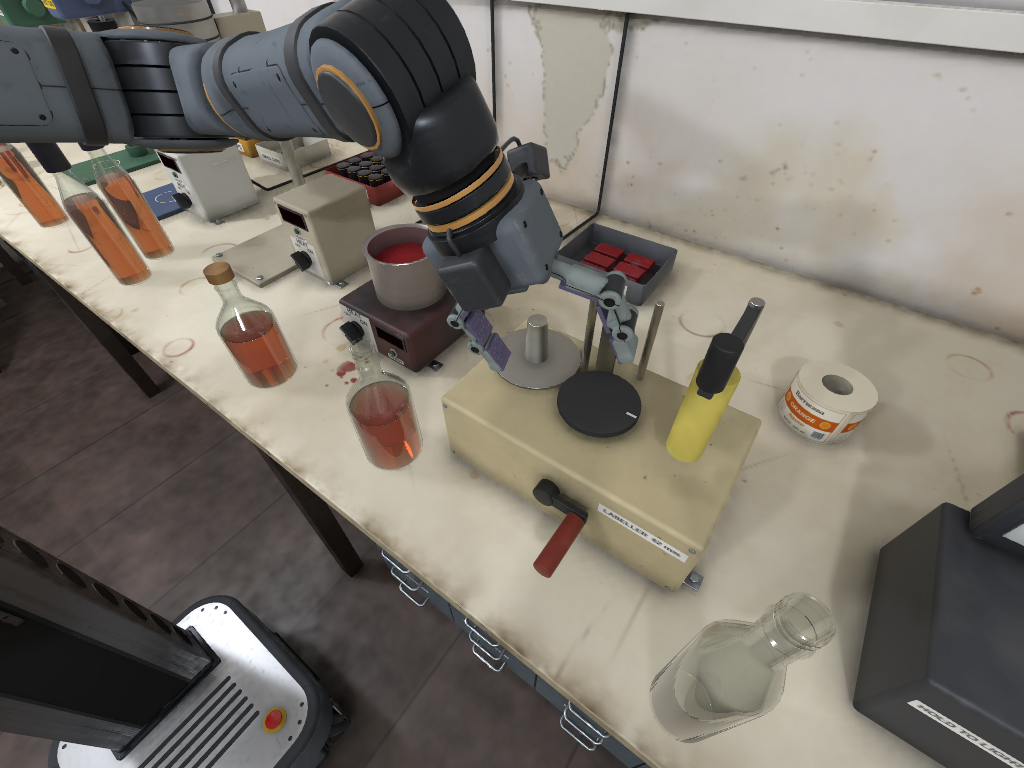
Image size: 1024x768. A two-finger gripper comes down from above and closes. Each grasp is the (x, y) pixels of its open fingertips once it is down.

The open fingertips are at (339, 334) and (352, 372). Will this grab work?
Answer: No

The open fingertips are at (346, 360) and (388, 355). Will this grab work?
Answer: Yes

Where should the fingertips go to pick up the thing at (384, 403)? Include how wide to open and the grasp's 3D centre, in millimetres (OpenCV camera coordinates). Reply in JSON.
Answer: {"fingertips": [[337, 379], [399, 359]], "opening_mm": 72, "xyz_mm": [-167, -17, 537]}

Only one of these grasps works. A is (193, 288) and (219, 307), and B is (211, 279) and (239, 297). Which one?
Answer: B

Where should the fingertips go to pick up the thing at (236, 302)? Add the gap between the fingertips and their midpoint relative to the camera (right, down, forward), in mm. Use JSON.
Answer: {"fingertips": [[211, 298], [246, 285]], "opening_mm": 47, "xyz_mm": [-394, -129, 639]}

